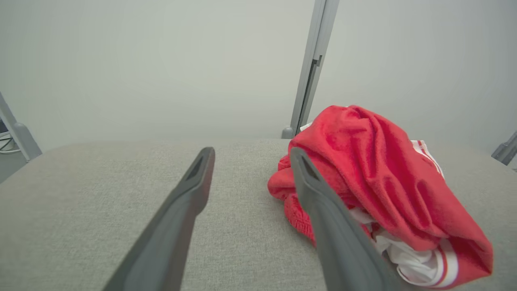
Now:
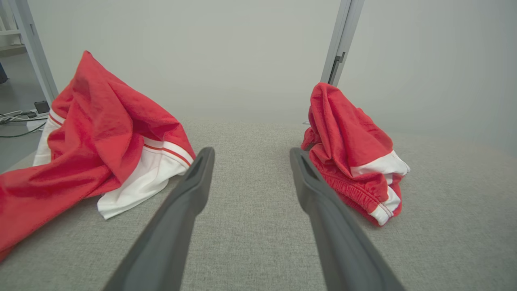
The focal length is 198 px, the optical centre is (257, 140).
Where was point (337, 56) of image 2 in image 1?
[313, 60]
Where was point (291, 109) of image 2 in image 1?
[269, 116]
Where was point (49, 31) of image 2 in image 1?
out of view
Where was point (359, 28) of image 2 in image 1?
[335, 30]
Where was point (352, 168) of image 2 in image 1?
hidden
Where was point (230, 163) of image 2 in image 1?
hidden
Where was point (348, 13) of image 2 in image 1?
[323, 13]
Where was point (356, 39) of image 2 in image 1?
[332, 41]
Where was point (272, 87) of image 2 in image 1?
[247, 95]
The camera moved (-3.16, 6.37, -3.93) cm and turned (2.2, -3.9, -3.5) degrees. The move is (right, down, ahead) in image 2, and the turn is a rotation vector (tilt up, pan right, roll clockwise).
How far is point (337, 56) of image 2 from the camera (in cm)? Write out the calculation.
Match in image 1: (313, 60)
Lens distortion: small
Without the rotation = (313, 60) rotated by (-2.2, 3.9, 3.5) degrees = (332, 71)
Parallax in y = 71 - 56 = 15 px
Pixels from centre = 71 - 140 = -69 px
Depth = (focal length × move down - pixels from centre × move ahead) / parallax = (198 × 6.37 - (-69) × (-3.93)) / 15 = (1261.26 - 271.17) / 15 = 990.09 / 15 = 66.0 cm
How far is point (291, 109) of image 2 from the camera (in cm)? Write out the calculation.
Match in image 1: (269, 116)
Lens distortion: small
Without the rotation = (269, 116) rotated by (-2.2, 3.9, 3.5) degrees = (284, 125)
Parallax in y = 125 - 109 = 16 px
Pixels from centre = 125 - 140 = -15 px
Depth = (focal length × move down - pixels from centre × move ahead) / parallax = (198 × 6.37 - (-15) × (-3.93)) / 16 = (1261.26 - 58.95) / 16 = 1202.31 / 16 = 75.1 cm
